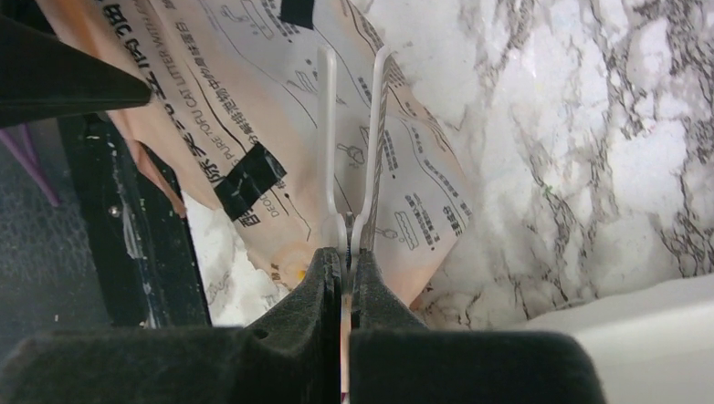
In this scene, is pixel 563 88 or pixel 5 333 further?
pixel 5 333

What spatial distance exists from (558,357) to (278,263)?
16.7 centimetres

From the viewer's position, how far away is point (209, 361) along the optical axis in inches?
1.28

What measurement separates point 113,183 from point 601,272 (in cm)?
42.1

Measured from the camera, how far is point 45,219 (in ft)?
1.404

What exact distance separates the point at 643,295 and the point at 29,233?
56.1cm

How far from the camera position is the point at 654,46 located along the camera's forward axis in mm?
228

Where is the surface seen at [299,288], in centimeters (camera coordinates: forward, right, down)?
(10.2, -1.5, 2.2)

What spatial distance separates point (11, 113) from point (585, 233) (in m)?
0.295

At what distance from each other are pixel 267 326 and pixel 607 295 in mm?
257

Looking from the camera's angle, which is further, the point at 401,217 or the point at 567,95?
the point at 567,95

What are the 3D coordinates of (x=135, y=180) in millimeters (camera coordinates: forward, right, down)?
(378, -210, -21)

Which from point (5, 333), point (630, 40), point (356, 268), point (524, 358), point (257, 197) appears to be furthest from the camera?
point (5, 333)

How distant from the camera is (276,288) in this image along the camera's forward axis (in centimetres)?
34.2

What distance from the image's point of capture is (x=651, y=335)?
6.86 inches

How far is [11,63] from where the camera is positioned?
0.139 metres

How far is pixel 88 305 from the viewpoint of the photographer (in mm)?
423

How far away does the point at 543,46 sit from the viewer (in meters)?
0.248

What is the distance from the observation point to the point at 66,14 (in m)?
0.167

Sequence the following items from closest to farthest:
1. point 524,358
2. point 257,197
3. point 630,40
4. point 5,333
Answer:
point 524,358
point 257,197
point 630,40
point 5,333

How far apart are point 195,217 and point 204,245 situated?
2.7cm

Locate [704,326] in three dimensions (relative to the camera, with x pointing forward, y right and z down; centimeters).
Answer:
(16.7, 15.2, 5.5)

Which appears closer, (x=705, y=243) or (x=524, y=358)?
(x=524, y=358)
